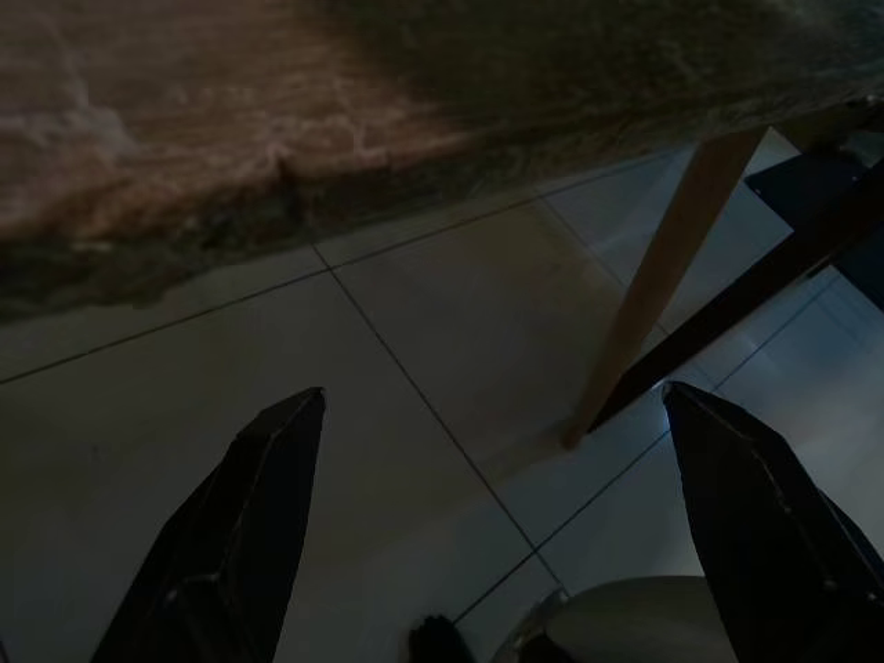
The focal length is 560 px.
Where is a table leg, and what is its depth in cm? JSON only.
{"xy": [637, 314], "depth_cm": 63.0}
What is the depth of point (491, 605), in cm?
77.8
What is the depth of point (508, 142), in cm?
9.5
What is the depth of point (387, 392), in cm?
91.7
